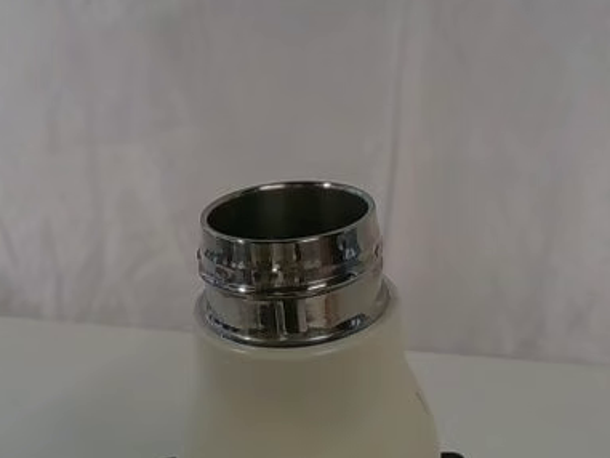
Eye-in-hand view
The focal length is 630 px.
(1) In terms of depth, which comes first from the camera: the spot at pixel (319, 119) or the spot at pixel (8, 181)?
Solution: the spot at pixel (319, 119)
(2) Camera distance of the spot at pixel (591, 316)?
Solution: 50.4 cm
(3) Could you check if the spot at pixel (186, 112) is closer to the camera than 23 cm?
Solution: no
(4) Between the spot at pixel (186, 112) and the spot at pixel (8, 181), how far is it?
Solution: 20.9 cm
